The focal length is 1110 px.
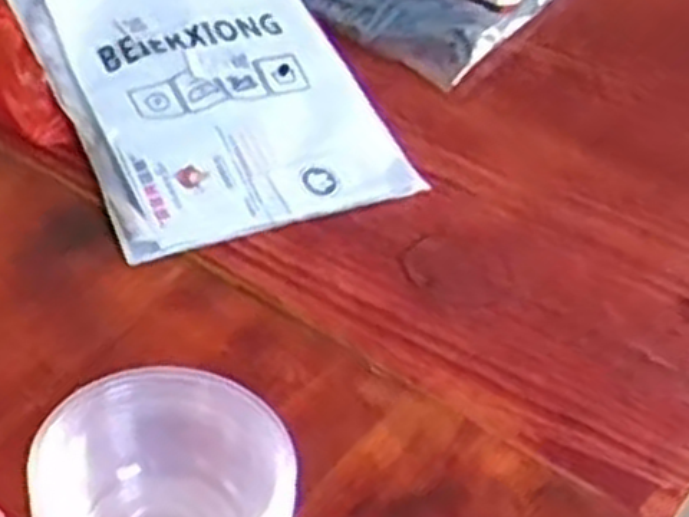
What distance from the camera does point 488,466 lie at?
630 mm

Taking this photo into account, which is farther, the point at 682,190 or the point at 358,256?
the point at 682,190

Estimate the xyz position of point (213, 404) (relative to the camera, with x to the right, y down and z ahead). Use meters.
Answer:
(-0.062, 0.069, 0.523)

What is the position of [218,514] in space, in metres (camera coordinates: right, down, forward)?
(-0.060, 0.124, 0.532)

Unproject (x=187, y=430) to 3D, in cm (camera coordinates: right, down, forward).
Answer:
(-7.5, 8.2, 52.8)

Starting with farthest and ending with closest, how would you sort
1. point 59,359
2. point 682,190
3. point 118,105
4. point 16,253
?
point 682,190 → point 118,105 → point 16,253 → point 59,359

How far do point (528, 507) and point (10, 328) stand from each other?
0.313 metres

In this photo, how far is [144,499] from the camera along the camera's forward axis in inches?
20.73

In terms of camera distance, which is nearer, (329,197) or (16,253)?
(16,253)

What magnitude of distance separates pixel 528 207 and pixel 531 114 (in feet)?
0.395

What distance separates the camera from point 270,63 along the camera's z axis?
33.00 inches

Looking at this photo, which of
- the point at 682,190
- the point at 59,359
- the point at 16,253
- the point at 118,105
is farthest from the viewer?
the point at 682,190

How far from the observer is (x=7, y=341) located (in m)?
0.642

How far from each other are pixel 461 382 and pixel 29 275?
27.5 centimetres

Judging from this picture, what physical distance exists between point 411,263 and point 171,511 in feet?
0.939

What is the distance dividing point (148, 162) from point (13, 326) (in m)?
0.164

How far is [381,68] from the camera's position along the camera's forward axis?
923 mm

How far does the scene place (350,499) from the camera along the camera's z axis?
1.967 ft

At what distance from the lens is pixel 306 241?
768 millimetres

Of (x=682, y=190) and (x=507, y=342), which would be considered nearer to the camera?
(x=507, y=342)

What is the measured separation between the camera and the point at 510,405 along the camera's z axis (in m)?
0.671

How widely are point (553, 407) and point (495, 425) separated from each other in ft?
0.135

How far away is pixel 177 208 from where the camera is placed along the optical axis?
0.741m
